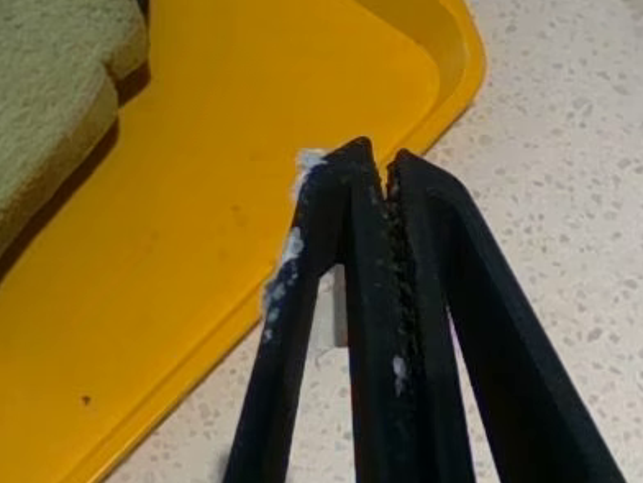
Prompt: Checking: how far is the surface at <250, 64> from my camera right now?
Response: approx. 406 mm

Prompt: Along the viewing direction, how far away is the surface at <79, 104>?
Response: approx. 352 mm

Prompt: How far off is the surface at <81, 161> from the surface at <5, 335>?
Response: approx. 64 mm

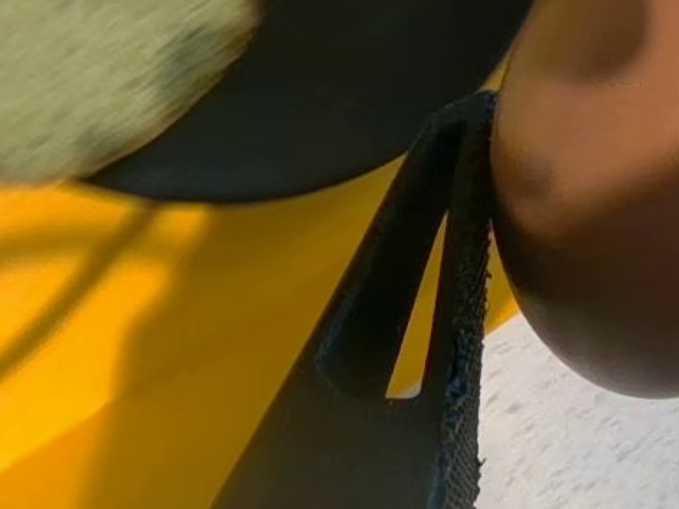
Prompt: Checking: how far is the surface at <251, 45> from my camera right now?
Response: approx. 241 mm

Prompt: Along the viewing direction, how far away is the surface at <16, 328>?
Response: approx. 287 mm

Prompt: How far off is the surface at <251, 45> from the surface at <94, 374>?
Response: approx. 113 mm

